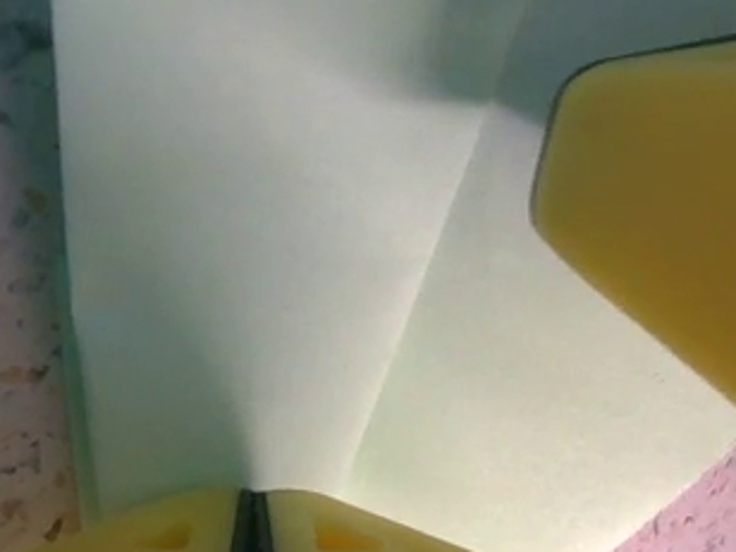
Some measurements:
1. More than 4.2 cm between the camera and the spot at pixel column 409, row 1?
Yes
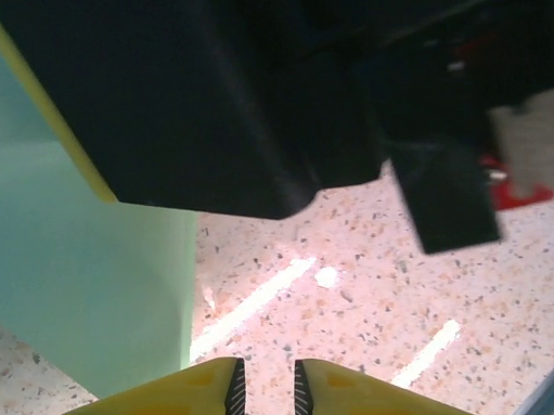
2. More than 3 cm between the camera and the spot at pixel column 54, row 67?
Yes
